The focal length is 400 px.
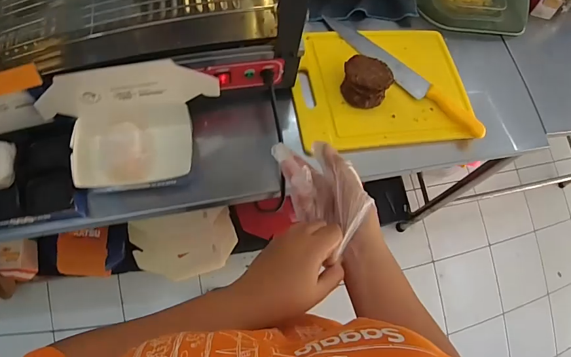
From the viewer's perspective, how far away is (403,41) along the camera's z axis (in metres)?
0.753

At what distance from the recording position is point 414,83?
0.713 metres

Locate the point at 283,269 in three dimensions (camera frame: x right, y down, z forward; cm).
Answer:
(-0.1, 8.4, 36.8)

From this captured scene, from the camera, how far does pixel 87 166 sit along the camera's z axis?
22.92 inches

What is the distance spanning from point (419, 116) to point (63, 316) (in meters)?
1.357

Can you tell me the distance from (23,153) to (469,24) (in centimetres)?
95.7

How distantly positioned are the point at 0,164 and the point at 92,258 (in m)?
0.744

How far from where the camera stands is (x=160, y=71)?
552mm

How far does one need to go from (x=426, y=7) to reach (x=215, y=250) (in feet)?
2.684

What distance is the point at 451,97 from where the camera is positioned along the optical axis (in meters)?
0.718

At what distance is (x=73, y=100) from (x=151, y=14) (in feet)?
0.619

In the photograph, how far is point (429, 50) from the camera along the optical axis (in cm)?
74.7

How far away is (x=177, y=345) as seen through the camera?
0.239 m

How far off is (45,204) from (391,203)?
3.900 ft

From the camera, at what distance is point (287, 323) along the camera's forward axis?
367 mm

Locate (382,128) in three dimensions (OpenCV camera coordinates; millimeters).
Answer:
(173, -89, 696)

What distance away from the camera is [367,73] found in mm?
660

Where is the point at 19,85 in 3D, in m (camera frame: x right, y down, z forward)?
(-0.374, -0.141, 0.472)
